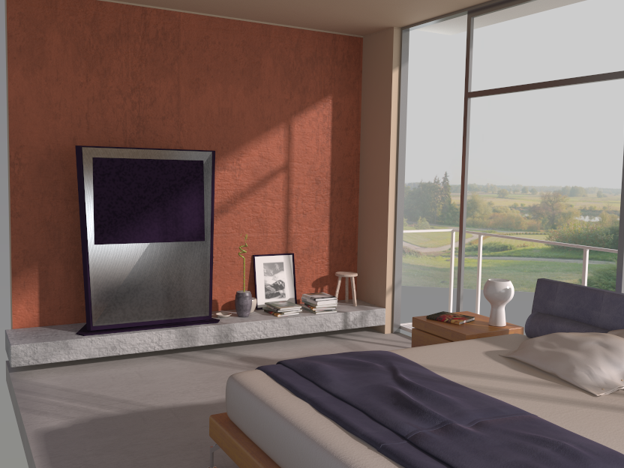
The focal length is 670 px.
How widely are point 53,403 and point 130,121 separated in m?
2.60

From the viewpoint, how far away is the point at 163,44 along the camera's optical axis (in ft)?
20.3

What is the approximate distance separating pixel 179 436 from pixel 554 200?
67.8 feet

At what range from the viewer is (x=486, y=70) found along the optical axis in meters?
22.7

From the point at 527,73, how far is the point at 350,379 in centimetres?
2115

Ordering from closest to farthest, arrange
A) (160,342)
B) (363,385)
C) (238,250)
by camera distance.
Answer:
(363,385) < (160,342) < (238,250)

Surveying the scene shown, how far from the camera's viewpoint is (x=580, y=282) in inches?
892

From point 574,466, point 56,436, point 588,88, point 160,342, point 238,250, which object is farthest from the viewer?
point 588,88

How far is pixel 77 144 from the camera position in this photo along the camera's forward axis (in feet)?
19.4

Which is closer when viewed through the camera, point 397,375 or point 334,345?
point 397,375

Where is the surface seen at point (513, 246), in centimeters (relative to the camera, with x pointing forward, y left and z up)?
(2300, -702, -43)

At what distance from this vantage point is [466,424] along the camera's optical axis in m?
2.86

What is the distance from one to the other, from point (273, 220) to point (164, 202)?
1338 millimetres

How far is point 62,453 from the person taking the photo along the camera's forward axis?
396 centimetres

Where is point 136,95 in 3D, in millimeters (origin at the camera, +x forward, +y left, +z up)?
(6124, 1608, 1267)

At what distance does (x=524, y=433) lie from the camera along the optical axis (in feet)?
9.05

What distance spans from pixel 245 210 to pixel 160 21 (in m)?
1.96

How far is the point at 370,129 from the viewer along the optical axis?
23.3 feet

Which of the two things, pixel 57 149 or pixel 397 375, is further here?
pixel 57 149

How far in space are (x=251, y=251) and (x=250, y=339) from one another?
979 millimetres

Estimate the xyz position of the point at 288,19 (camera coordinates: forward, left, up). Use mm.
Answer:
(6514, 231, 2100)

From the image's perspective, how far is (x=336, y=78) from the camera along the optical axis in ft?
23.2
